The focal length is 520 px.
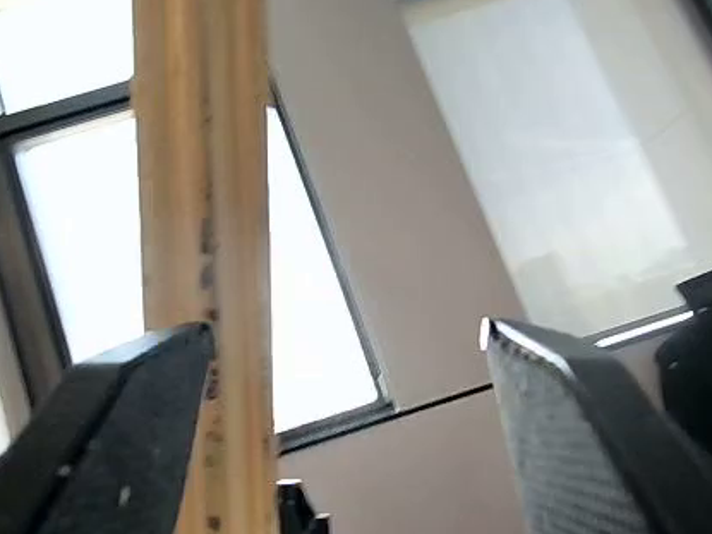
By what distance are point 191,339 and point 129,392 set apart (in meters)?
0.022

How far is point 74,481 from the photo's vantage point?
5.8 centimetres

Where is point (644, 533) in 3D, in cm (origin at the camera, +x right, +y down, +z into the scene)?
(2.9, 2.7, 5.1)

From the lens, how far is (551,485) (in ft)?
0.236

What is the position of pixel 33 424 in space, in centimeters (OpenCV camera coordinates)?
(-4.0, 2.0, 6.4)

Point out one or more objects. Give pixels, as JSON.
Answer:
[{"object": "wooden leg", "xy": [205, 291]}]

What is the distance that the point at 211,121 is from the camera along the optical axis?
15.2 centimetres

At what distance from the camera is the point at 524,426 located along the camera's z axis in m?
0.082

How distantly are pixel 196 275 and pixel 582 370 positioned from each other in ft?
0.357

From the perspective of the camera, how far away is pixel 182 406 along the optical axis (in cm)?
8.8

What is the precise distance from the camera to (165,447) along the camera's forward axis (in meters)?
0.081

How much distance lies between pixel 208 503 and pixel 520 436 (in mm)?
91

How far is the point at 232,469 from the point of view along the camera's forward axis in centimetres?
13.6

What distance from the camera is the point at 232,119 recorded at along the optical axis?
6.07 inches
